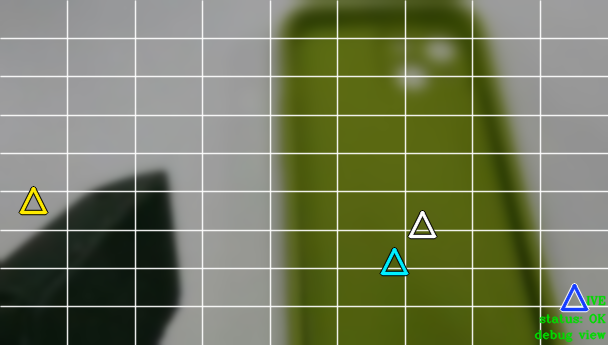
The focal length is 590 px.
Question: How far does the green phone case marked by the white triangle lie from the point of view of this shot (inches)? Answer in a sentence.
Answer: The z-distance from the camera to the green phone case marked by the white triangle is 7.4 in.

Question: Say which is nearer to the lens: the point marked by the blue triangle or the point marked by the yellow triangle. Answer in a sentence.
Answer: Comparing the point marked by the blue triangle and the point marked by the yellow triangle, the smaller distance from the camera belongs to the point marked by the blue triangle.

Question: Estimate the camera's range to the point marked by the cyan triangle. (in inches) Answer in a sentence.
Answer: From the viewpoint of this photo, the point marked by the cyan triangle is 7.1 in away.

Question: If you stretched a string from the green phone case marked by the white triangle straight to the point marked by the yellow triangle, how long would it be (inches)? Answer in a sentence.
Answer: The green phone case marked by the white triangle and the point marked by the yellow triangle sit about 4.9 in from each other.

